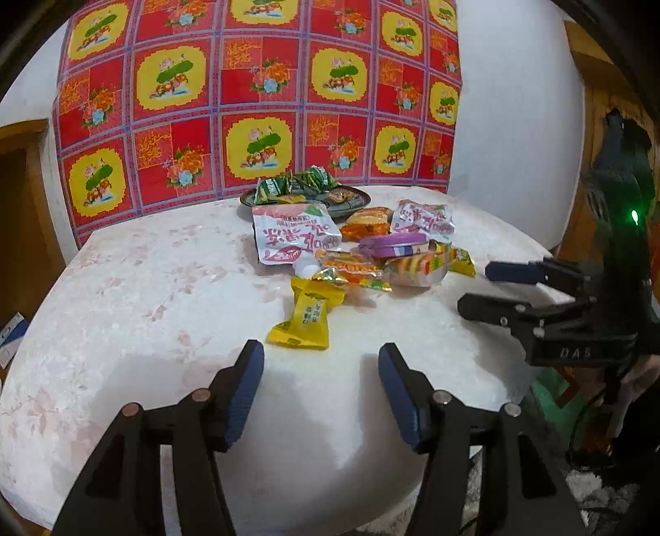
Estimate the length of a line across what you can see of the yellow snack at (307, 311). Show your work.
Actual span ≈ 4.0 cm
Edges: (296, 347), (317, 281)
Span in the image = √((317 - 296)² + (347 - 281)²) = 69 px
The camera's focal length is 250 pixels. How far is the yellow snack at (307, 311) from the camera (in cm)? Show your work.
Depth = focal length · actual span / span in the image = 250 · 4.0 / 69 = 14.5 cm
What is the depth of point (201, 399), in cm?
7.1
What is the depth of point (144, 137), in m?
0.277
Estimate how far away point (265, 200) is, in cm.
32.3
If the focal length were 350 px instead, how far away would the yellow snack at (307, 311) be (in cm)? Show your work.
Depth = focal length · actual span / span in the image = 350 · 4.0 / 69 = 20.3 cm
